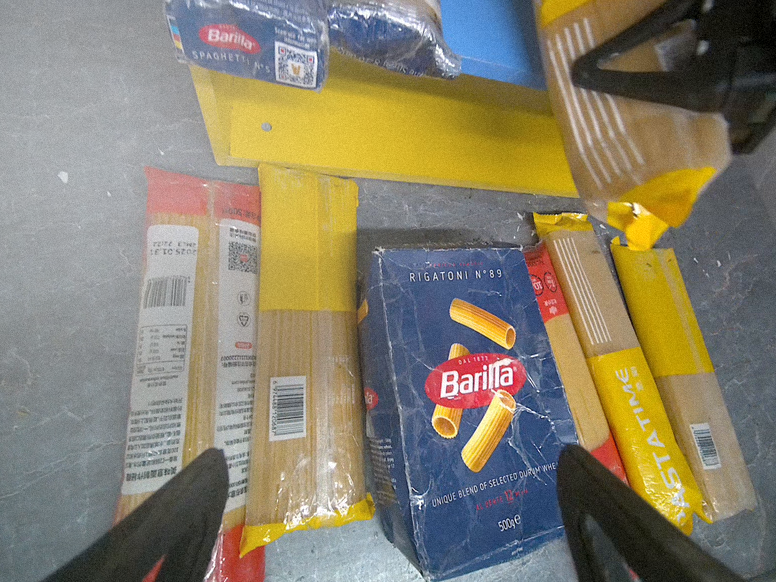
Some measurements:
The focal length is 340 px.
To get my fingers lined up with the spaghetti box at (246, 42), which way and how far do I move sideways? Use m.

left 0.066m

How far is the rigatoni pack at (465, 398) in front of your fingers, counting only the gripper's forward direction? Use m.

about 0.120m

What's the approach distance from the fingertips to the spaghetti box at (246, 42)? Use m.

about 0.124m

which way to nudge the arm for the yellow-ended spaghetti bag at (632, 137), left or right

right

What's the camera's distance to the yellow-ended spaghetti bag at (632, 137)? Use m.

about 0.199m

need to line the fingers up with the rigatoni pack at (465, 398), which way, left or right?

right

